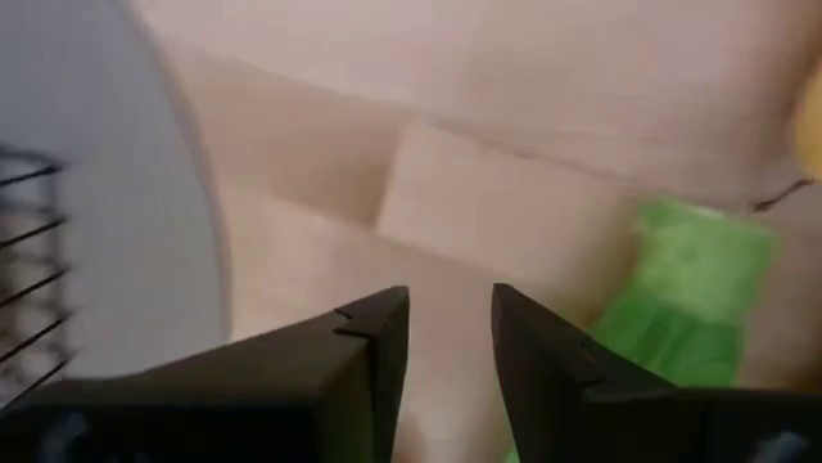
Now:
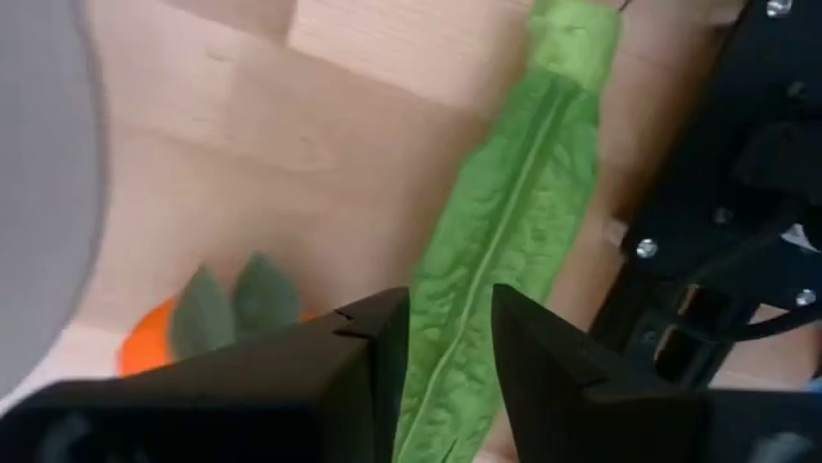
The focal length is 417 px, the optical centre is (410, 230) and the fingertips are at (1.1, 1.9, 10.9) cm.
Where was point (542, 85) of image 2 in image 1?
[650, 312]
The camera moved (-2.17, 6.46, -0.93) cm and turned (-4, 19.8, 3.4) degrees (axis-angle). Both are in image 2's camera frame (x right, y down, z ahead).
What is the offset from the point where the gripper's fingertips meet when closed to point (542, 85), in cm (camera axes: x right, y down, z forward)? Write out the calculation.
Same point in image 1: (650, 312)
Lens distortion: small
With the camera's turn undone = (650, 312) rotated by (4, -19.8, -3.4) degrees = (486, 265)
Parallax in y = 265 - 85 = 180 px
Pixels from centre = 265 - 230 = 35 px
Depth = (focal length × move down - pixels from centre × move ahead) / parallax = (417 × 6.46 - 35 × (-0.93)) / 180 = (2693.82 - (-32.55)) / 180 = 2726.37 / 180 = 15.1 cm
Right of the camera = (x - centre x) × depth / focal length = (542 - 410) × 15.1 / 417 = 4.8 cm
Down from the camera = (y - centre y) × depth / focal length = (85 - 230) × 15.1 / 417 = -5.3 cm
From the fingertips = (right, down, depth) - fingertips = (4.8, -5.3, 15.1) - (1.1, 1.9, 10.9) = (3.7, -7.2, 4.2) cm
Is that point where the fingertips would close? no
